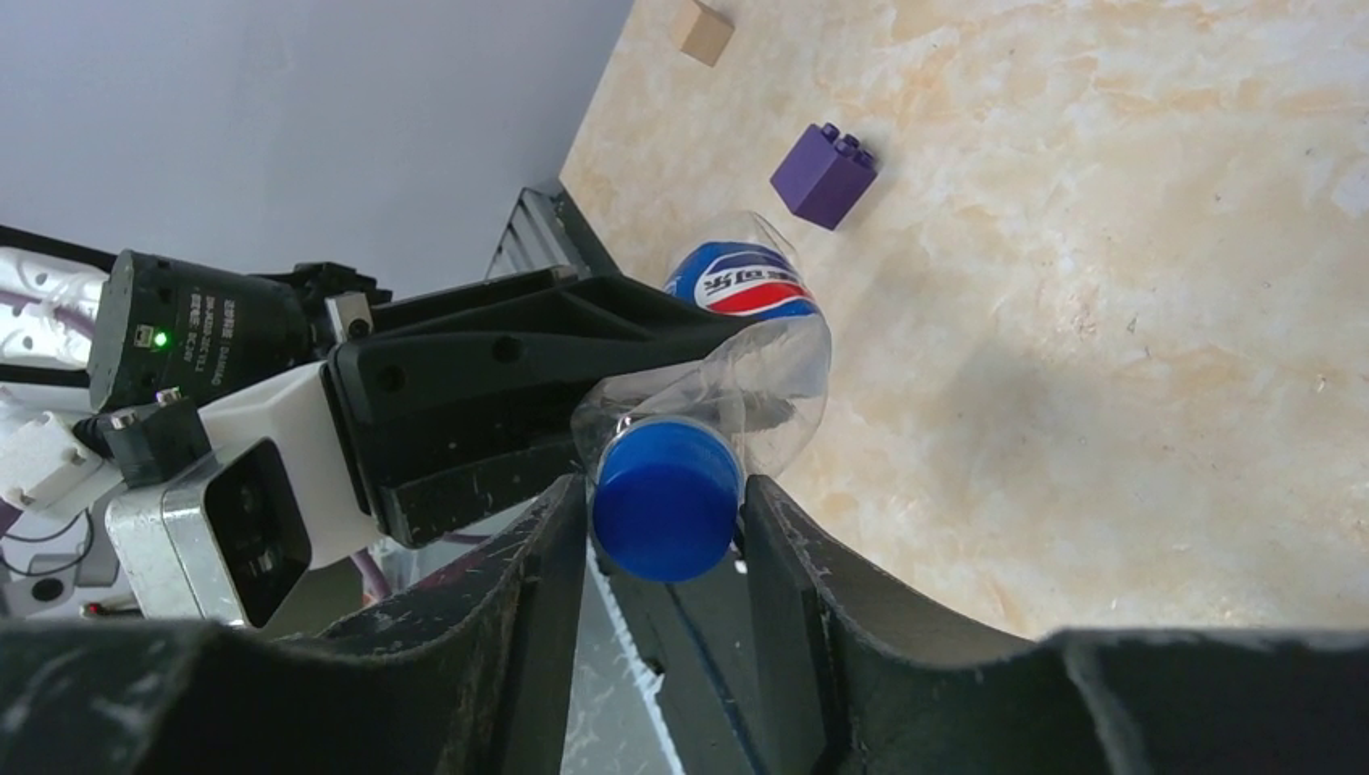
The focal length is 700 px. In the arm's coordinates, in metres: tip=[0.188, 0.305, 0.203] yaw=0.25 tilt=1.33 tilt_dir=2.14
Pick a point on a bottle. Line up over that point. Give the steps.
Bottle: at (686, 427)
Going straight down, the gripper lands at: (666, 488)
Gap right in the image ≈ 0.005 m
Gap up in the image ≈ 0.012 m
Image right, in the arm's axes = (cos(yaw), sin(yaw)) = (cos(0.25), sin(0.25)) = (0.969, 0.247)
Image up, in the arm's axes = (-sin(yaw), cos(yaw)) = (-0.247, 0.969)
Move = gap right * image right + gap up * image up = 0.005 * (0.969, 0.247) + 0.012 * (-0.247, 0.969) = (0.002, 0.013) m
Target = tip + move = (0.188, 0.305) + (0.002, 0.013) = (0.190, 0.318) m
Length of the move = sqrt(0.002^2 + 0.013^2) = 0.013 m
Already lined up (within 0.02 m)? 0.013 < 0.02, so yes
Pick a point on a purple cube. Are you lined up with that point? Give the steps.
Purple cube: at (824, 176)
Going straight down, the gripper lands at: (666, 488)
Gap right in the image ≈ -0.074 m (measured in the arm's xy plane; from this camera angle, the point appears right of the landing spot)
Gap up in the image ≈ 0.185 m
Image right, in the arm's axes = (cos(yaw), sin(yaw)) = (cos(0.25), sin(0.25)) = (0.969, 0.247)
Image up, in the arm's axes = (-sin(yaw), cos(yaw)) = (-0.247, 0.969)
Move = gap right * image right + gap up * image up = -0.074 * (0.969, 0.247) + 0.185 * (-0.247, 0.969) = (-0.117, 0.161) m
Target = tip + move = (0.188, 0.305) + (-0.117, 0.161) = (0.071, 0.466) m
Length of the move = sqrt((-0.117)^2 + 0.161^2) = 0.199 m
Lined up (within 0.02 m)? 0.199 >= 0.02, so no
